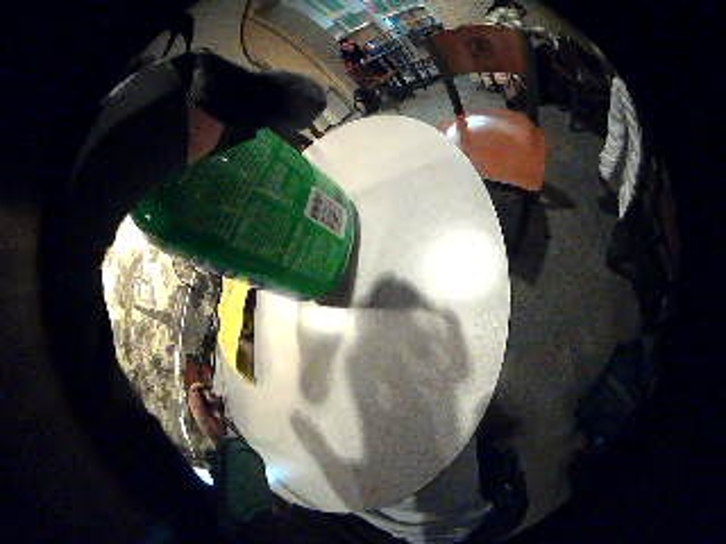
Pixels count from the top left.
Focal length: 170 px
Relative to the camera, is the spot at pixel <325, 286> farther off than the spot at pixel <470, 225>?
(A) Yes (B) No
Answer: A
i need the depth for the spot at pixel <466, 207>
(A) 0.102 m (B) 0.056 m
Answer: A
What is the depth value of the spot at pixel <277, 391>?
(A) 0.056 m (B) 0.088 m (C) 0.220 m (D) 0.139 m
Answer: D
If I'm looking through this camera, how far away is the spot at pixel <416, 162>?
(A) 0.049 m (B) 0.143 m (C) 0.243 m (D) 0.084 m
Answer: B
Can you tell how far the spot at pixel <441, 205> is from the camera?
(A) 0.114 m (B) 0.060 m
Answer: A
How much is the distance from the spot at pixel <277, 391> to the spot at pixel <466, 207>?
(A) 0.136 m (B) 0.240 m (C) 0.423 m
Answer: B
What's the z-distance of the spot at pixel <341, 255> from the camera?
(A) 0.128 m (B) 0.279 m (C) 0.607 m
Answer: A
